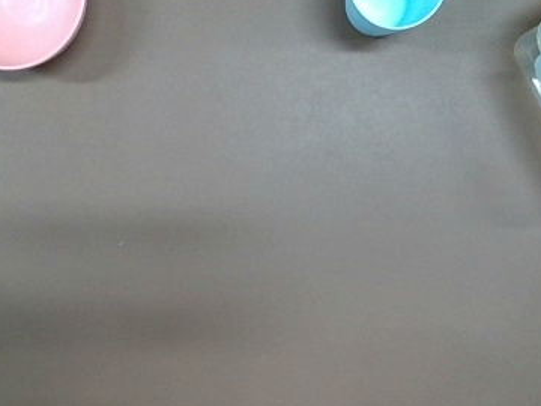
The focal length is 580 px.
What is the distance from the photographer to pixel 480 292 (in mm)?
563

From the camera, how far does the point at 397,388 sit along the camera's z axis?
570mm

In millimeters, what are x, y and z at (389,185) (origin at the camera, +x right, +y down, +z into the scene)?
(111, -15, 552)

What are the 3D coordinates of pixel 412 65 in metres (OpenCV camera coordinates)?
(0.128, -0.123, 0.543)

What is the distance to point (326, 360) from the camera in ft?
1.855

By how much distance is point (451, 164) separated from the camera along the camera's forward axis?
1.810 ft

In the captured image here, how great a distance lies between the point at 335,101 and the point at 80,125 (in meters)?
0.236

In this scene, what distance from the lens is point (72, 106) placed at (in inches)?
21.17

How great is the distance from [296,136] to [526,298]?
0.274 m

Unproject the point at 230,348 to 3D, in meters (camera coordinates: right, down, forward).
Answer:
(-0.039, 0.143, 0.561)

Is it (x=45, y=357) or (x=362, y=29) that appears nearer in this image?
(x=362, y=29)

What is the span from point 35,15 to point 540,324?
21.77 inches

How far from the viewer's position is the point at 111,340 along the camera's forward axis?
0.558 m

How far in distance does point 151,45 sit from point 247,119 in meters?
0.108

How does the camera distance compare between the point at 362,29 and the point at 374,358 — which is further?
the point at 374,358

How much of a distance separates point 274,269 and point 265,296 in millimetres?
28

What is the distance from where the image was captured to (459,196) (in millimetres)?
554

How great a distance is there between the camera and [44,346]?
55.7 cm

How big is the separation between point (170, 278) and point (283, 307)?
112 millimetres

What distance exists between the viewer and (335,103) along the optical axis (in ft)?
1.784

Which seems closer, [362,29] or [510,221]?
[362,29]
